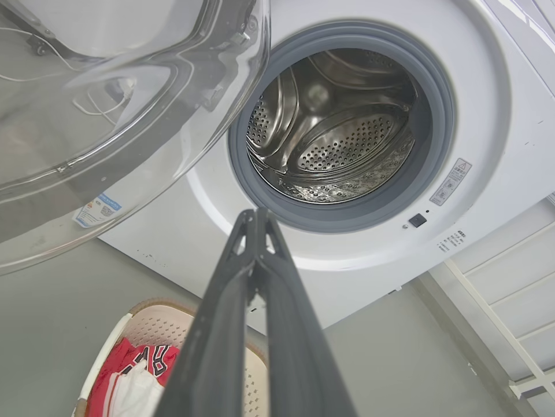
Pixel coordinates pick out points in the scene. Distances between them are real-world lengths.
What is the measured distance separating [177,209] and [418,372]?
1.175 m

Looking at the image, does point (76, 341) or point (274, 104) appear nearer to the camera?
point (76, 341)

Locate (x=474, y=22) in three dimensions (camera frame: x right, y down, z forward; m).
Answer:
(0.247, -0.233, 0.348)

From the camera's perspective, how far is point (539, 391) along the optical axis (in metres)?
1.591

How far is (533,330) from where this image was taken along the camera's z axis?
1.616 metres

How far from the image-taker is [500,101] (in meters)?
0.396

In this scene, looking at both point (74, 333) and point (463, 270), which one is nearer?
point (74, 333)

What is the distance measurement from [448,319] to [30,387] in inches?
75.34

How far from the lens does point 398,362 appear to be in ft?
3.591

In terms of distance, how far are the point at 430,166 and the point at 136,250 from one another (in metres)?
0.581

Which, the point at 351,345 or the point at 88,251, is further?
the point at 351,345

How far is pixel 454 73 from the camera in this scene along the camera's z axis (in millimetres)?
388

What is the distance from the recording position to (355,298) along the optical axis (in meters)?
0.614

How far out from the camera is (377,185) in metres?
0.532

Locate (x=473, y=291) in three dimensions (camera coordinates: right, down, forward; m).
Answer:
(1.174, 0.494, 1.741)

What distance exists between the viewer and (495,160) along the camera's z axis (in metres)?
0.437

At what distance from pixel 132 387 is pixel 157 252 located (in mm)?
258
